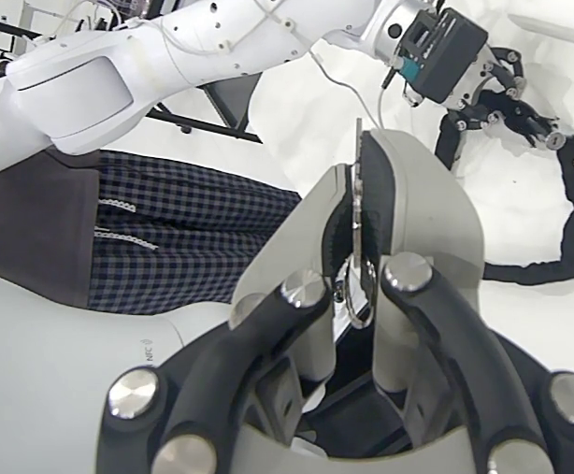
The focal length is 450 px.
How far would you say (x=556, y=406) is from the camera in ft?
0.22

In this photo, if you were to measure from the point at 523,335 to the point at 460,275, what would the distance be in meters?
0.39

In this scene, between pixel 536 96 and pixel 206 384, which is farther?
pixel 536 96

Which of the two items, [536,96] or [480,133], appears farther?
[480,133]

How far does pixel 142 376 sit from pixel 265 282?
2.7 centimetres

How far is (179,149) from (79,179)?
1.83 m

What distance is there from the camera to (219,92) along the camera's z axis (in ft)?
4.63

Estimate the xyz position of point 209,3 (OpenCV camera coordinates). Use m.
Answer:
(-0.081, -0.232, 0.437)

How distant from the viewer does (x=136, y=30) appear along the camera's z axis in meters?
0.47

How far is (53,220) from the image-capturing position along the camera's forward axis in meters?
0.87

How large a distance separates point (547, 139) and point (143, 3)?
1.08m

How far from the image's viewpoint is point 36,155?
911mm

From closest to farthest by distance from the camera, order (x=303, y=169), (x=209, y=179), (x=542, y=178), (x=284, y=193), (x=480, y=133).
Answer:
(x=542, y=178), (x=480, y=133), (x=303, y=169), (x=209, y=179), (x=284, y=193)

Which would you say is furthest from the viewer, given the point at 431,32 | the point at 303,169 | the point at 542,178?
the point at 303,169

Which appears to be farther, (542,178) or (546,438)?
(542,178)

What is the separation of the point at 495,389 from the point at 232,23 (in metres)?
0.44

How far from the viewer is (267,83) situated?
848mm

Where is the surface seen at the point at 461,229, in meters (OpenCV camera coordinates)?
(0.039, -0.001, 0.099)

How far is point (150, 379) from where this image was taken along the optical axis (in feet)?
0.27

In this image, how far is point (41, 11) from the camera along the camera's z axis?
393.3cm

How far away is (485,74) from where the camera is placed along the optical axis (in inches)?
14.97

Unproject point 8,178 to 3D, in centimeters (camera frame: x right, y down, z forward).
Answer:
(-48.9, -10.7, 87.1)

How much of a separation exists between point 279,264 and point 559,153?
0.39 meters
